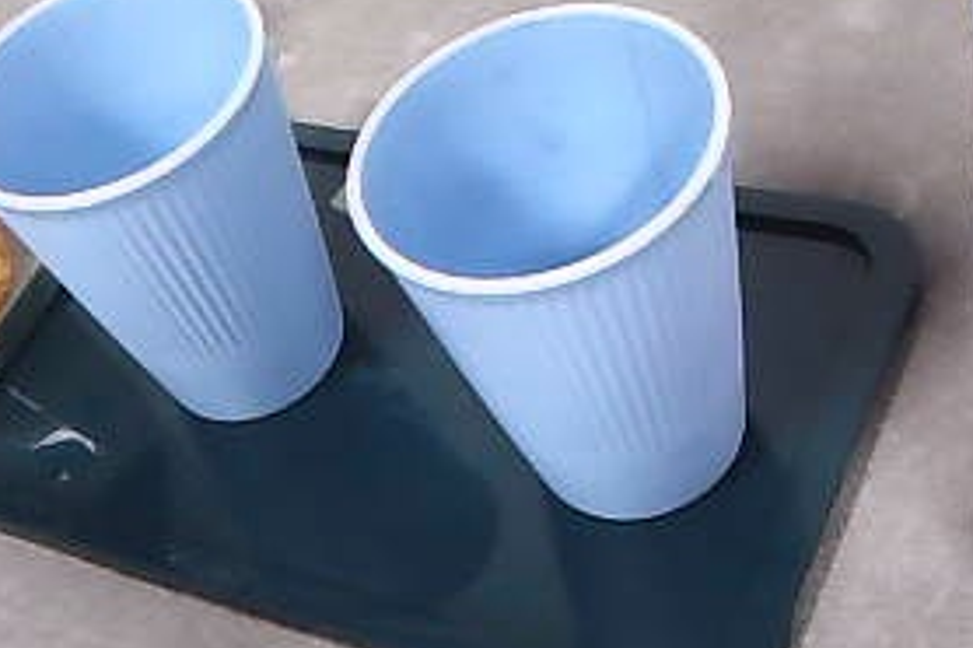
the blue cup at <120, 131> width (real):
7.1 cm
the blue cup at <120, 131> overall length:
11.8 cm
depth at the blue cup at <120, 131>:
42.4 cm
